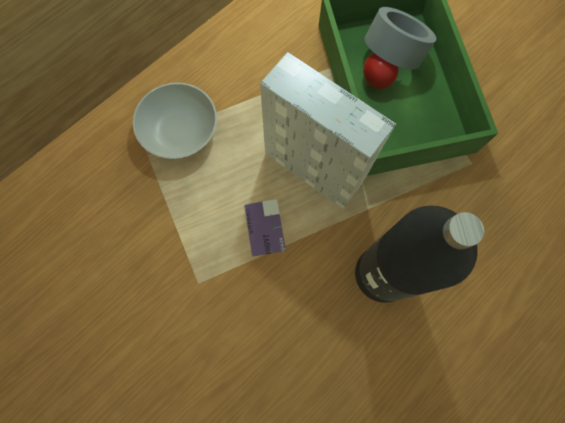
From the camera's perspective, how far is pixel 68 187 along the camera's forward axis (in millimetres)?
710

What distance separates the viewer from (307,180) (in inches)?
27.66

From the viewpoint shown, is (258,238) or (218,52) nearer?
(258,238)

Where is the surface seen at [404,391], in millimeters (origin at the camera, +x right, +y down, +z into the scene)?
(177, 262, 633)

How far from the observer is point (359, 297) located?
66.8cm

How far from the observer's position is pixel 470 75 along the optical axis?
27.08 inches

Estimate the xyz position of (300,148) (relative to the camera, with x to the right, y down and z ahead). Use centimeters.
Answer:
(2.5, -8.8, 60.8)

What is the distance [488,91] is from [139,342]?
71.2 centimetres

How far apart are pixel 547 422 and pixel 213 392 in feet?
1.577

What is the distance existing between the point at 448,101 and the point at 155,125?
504 millimetres

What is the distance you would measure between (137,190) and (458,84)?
559 mm

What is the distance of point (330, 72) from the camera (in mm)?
771

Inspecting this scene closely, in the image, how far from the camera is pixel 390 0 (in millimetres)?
760

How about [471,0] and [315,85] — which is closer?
[315,85]

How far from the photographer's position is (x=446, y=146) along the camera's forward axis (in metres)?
0.664

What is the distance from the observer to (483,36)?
2.606 feet

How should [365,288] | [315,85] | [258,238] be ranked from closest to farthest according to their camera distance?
[315,85]
[365,288]
[258,238]
